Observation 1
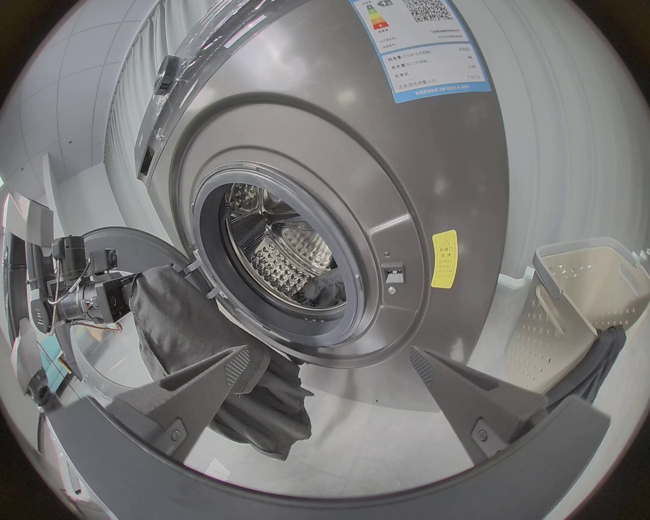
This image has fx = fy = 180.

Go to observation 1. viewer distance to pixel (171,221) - 29.9 cm.
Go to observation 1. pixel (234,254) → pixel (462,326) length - 43.2 cm.
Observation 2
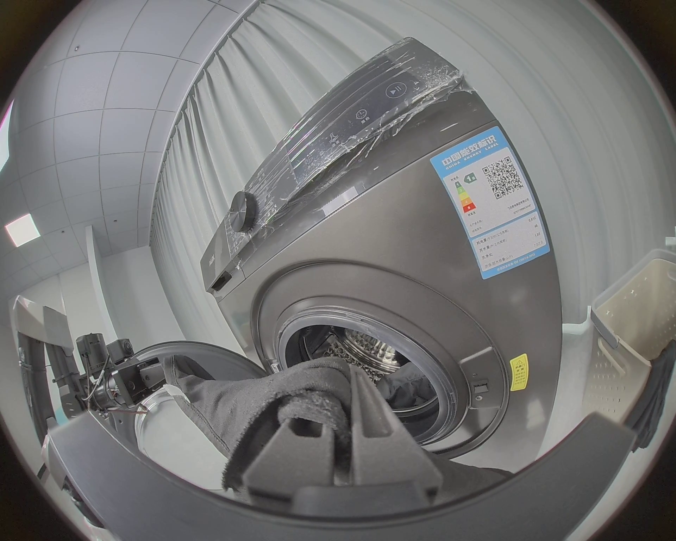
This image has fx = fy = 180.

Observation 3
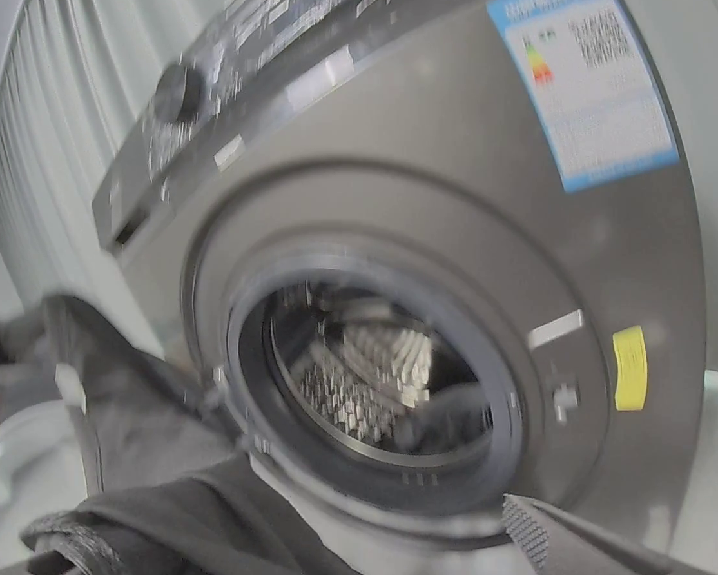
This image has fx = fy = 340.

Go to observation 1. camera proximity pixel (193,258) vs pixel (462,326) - Pixel (462,326).
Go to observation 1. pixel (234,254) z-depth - 37.8 cm.
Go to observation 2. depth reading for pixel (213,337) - 191.4 cm.
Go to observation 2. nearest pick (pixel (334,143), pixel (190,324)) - Pixel (334,143).
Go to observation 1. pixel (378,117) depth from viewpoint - 9.4 cm.
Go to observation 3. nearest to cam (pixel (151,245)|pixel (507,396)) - Pixel (507,396).
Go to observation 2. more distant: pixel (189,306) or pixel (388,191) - Pixel (189,306).
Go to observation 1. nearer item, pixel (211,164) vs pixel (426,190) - Pixel (426,190).
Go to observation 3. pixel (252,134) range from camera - 23.7 cm.
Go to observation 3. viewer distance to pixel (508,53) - 15.2 cm.
